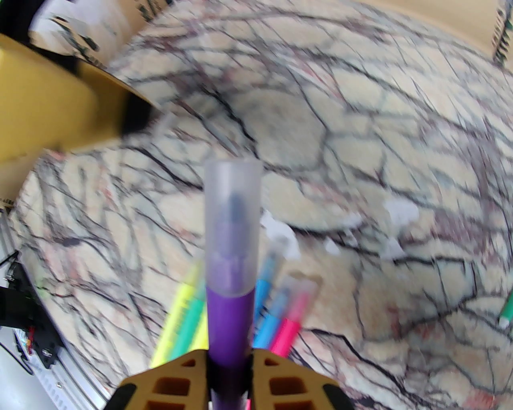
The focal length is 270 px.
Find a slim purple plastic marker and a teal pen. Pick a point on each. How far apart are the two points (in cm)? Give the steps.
Slim purple plastic marker: pixel (232, 181), depth ≈ 6.2 cm
Teal pen: pixel (191, 320), depth ≈ 22.0 cm
Gap in the image plane ≈ 11.1 cm
Depth gap = 22.0 - 6.2 = 15.8 cm
Straight-line distance = sqrt(gap in the image plane^2 + depth gap^2) = sqrt(11.1^2 + 15.8^2) = 19.3 cm
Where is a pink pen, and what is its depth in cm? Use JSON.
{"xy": [287, 333], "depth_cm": 19.1}
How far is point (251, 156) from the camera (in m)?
0.273
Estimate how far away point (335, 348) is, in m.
0.185
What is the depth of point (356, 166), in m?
0.233
